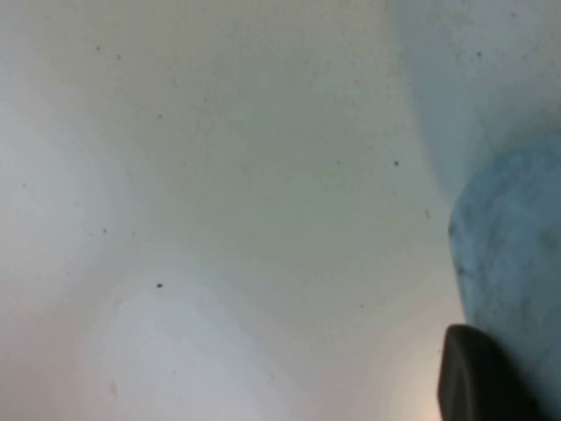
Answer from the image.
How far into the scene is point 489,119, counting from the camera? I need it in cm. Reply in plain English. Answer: I'd estimate 17.1cm.
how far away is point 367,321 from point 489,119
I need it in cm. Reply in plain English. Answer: roughly 9.0cm
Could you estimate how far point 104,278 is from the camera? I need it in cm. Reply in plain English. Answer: It's 20.9cm away.
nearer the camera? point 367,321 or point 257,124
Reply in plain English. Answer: It looks like point 257,124 is nearer.
